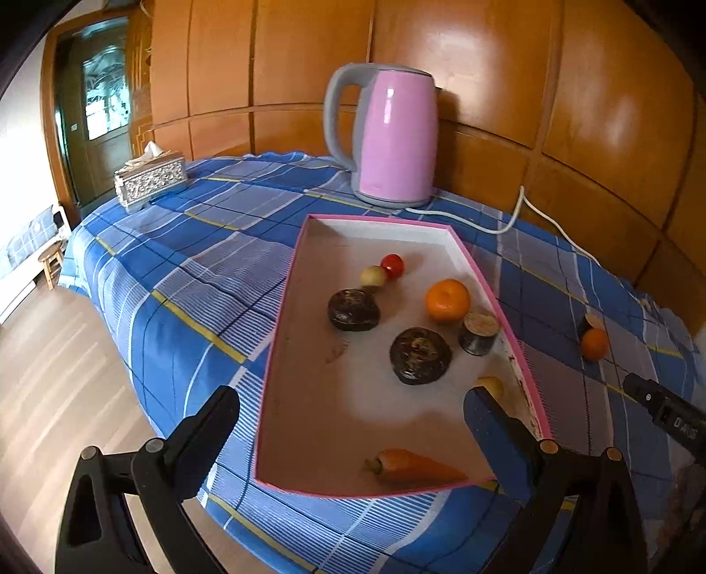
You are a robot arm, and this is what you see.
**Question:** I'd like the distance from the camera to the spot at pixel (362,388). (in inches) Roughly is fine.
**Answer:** 8

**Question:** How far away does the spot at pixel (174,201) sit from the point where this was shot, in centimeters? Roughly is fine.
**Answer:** 47

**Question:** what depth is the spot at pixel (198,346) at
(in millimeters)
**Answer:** 211

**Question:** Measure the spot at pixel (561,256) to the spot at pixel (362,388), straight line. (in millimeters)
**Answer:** 473

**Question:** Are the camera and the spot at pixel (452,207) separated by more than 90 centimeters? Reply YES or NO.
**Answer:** NO

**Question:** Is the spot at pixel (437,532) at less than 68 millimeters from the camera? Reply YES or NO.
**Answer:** NO

